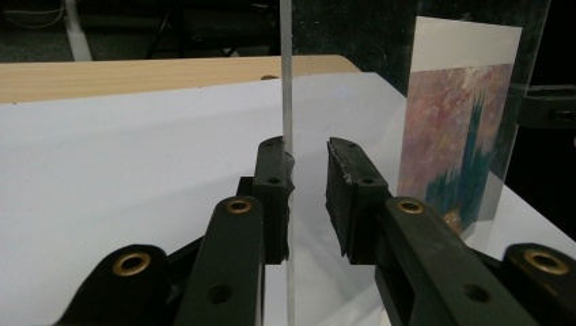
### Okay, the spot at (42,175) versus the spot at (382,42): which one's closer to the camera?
Pretty sure it's the spot at (382,42).

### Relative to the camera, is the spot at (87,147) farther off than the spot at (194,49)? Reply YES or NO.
NO

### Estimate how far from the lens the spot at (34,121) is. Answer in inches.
Estimated at 11.5 inches.

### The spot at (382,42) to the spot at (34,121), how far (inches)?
I get 13.3 inches.

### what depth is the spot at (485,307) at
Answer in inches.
I'd estimate 1.9 inches.

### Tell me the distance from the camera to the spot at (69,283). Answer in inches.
Maybe 8.4 inches.

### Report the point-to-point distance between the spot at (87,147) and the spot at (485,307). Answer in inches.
Around 13.4 inches.

